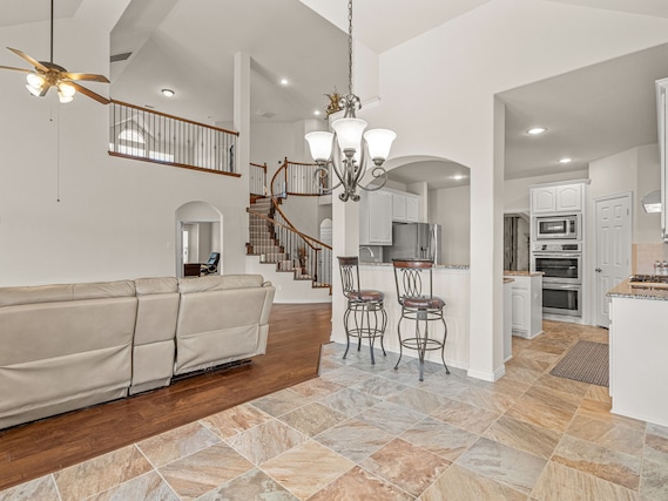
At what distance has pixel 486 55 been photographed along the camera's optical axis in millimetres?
3190

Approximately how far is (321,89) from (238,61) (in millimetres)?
1891

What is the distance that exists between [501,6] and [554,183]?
365cm

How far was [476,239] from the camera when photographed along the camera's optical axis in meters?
3.32

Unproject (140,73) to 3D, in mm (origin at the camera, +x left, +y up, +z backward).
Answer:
(4518, 4155, -8542)

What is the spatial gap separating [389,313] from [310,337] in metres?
1.24

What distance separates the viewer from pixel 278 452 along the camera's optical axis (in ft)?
6.82

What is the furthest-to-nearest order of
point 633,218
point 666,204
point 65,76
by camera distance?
point 633,218 > point 65,76 > point 666,204

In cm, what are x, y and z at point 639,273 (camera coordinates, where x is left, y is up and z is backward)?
(-421, -32, -472)

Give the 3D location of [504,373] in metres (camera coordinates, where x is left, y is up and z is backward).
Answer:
(-1.64, -1.19, -3.35)

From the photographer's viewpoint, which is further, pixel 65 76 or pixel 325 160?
pixel 65 76

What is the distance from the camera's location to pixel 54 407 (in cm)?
256

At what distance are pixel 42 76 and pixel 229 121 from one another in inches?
325

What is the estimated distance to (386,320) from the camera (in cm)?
419

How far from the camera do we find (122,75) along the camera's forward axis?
8648 millimetres

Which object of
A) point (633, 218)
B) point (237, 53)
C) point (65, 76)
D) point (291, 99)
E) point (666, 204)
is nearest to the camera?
point (666, 204)

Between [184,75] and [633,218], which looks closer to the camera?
[633,218]

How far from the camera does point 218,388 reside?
121 inches

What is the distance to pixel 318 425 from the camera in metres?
2.39

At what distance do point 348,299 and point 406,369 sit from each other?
1107 mm

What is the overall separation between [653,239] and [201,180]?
7559 millimetres

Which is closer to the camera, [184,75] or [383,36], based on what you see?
[383,36]

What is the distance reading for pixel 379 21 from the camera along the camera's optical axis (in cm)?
370
